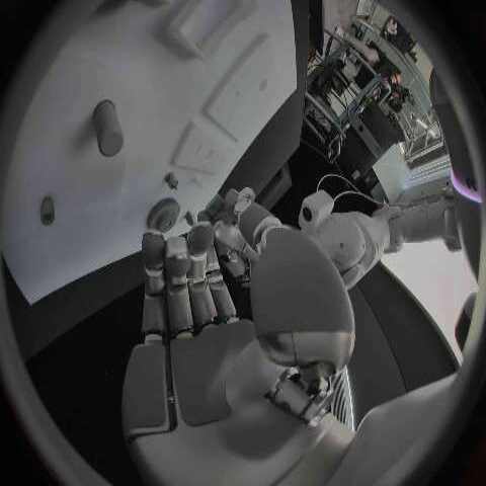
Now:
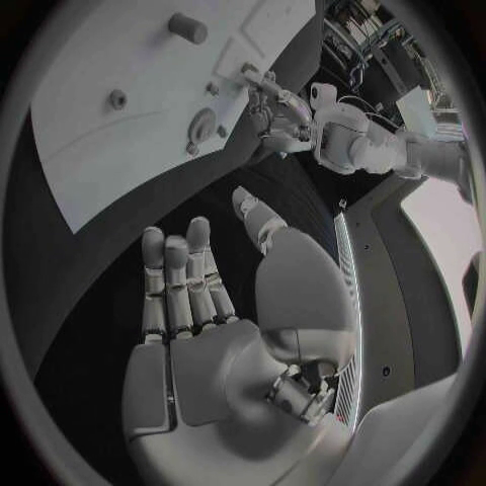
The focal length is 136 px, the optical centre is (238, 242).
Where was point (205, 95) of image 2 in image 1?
[163, 186]
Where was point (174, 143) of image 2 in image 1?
[131, 233]
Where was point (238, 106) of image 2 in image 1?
[207, 193]
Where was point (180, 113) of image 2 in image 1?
[135, 207]
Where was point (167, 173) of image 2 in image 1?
[128, 257]
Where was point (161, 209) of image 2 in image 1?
[124, 286]
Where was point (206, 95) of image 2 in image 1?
[164, 187]
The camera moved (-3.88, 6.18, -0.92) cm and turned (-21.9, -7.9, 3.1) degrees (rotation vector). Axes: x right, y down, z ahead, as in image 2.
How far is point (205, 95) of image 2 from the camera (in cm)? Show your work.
Match in image 1: (163, 186)
Lens distortion: too large to triangulate
Estimated depth ~ 16.1 cm
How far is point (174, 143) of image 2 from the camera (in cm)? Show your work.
Match in image 1: (131, 233)
Lens distortion: too large to triangulate
Estimated depth ~ 19.0 cm
